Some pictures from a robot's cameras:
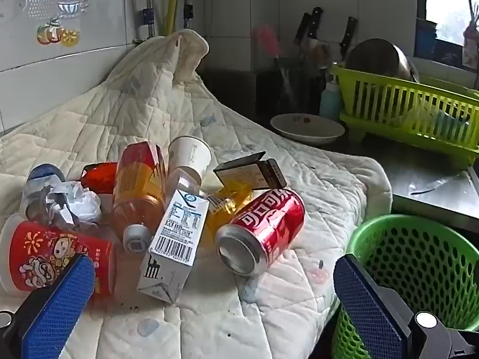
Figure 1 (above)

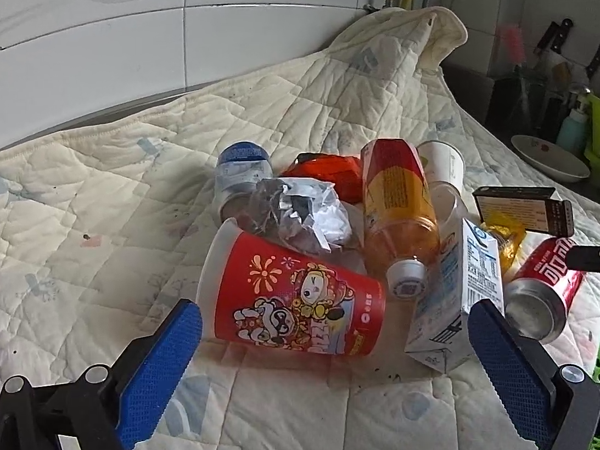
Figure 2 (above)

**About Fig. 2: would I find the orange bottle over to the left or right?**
right

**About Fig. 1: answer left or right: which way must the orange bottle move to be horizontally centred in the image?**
right

